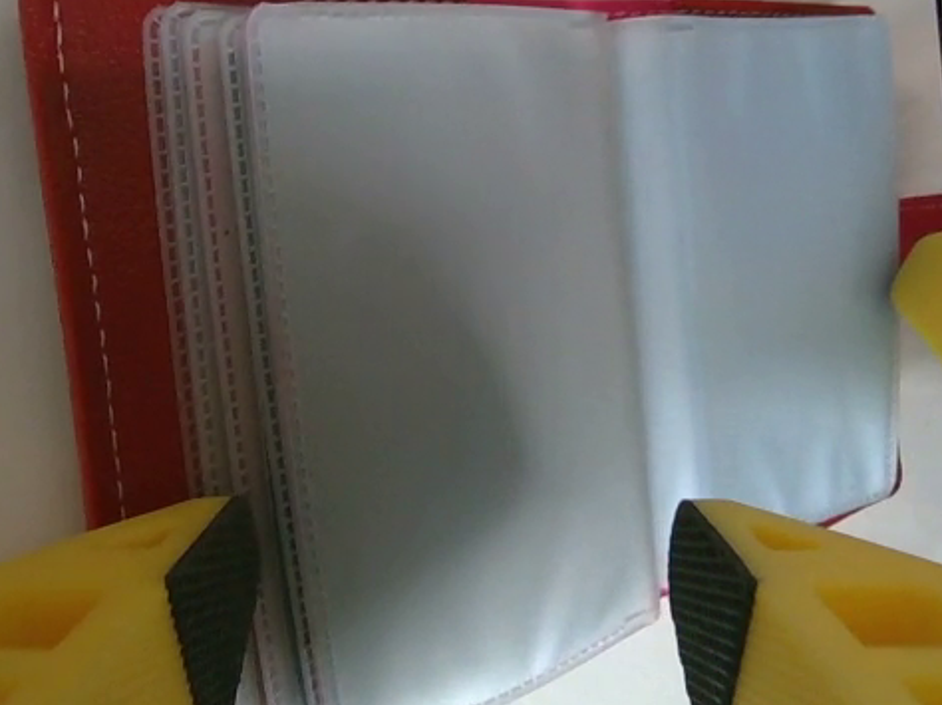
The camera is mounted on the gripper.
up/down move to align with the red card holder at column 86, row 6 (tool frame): up: 58 mm
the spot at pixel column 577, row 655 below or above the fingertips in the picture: below
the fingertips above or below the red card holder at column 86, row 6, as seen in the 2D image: below
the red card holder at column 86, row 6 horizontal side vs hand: left
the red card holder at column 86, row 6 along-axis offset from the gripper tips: 20 mm
